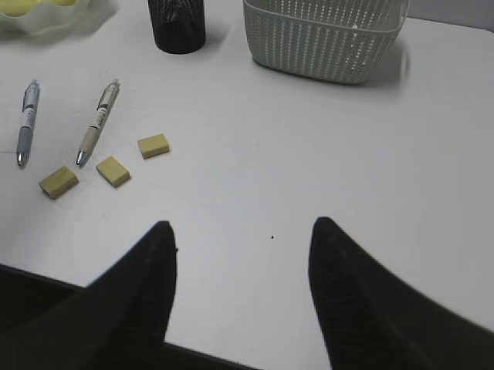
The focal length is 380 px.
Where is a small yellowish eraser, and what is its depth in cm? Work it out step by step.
Pixel: (116, 173)
Opposite edges: (102, 161), (124, 182)
Size in pixels = sqrt((124 - 102)^2 + (182 - 161)^2) = 30 px
Actual size ≈ 3.3 cm
Depth = focal length * actual size / size in pixels = 380 * 3.3 / 30 = 41.8 cm
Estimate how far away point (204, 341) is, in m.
0.306
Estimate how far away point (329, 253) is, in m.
0.100
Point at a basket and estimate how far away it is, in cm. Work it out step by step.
Pixel: (329, 40)
Opposite edges: (248, 42), (394, 42)
Size in pixels = 394 - 248 = 146 px
Actual size ≈ 18.2 cm
Depth = focal length * actual size / size in pixels = 380 * 18.2 / 146 = 47.4 cm
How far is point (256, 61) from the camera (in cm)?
52.4
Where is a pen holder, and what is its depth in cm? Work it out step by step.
Pixel: (177, 19)
Opposite edges: (152, 26), (204, 26)
Size in pixels = 204 - 152 = 52 px
Actual size ≈ 7.1 cm
Depth = focal length * actual size / size in pixels = 380 * 7.1 / 52 = 51.9 cm
